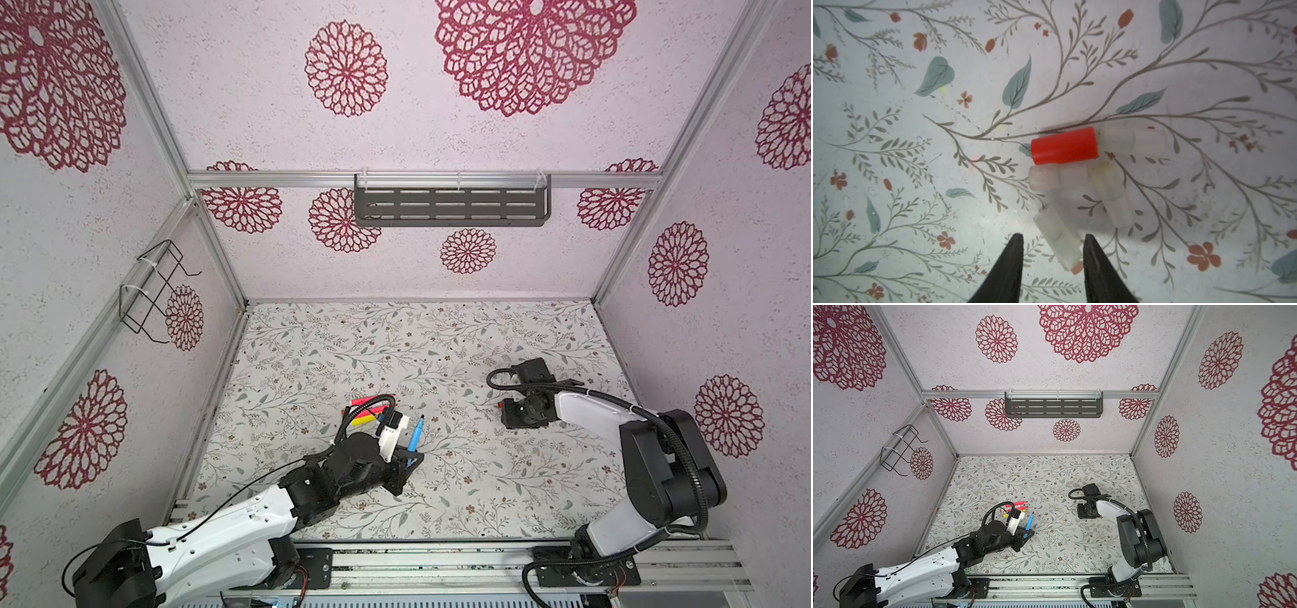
The camera is separated from the spot at (1229, 18) by 9.1 centimetres.
The red cap located at (1064, 145) sits 9.6 centimetres from the camera.
Along the camera's viewing axis, the spot at (1246, 120) is 9.5 centimetres out.
From where the picture was taken, the spot at (1135, 168) is about 10.6 centimetres away.
The spot at (1217, 245) sits 10.4 centimetres from the camera.
Looking through the camera, the spot at (1057, 17) is about 10.4 centimetres away.
